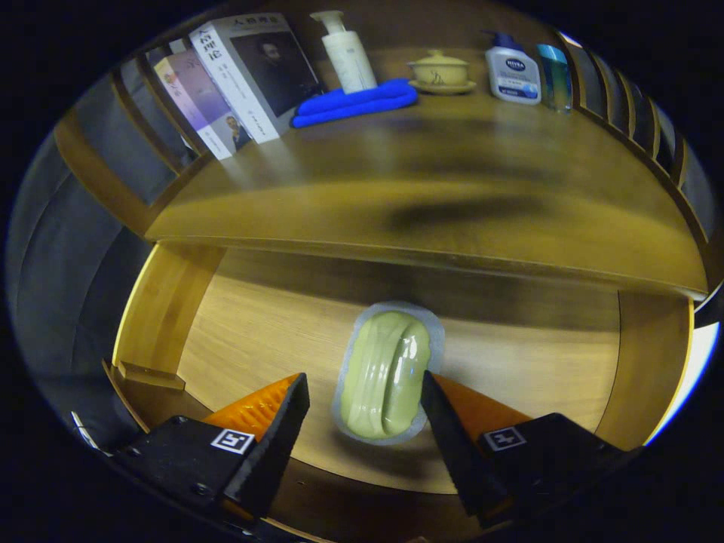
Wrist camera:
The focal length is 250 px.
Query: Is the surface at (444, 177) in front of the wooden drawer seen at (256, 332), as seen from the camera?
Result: yes
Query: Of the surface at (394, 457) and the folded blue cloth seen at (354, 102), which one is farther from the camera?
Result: The folded blue cloth seen at (354, 102), by depth.
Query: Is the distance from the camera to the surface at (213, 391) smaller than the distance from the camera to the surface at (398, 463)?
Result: no
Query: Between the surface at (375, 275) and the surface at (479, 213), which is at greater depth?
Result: Probably the surface at (375, 275).
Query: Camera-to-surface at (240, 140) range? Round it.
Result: Approximately 24 centimetres.
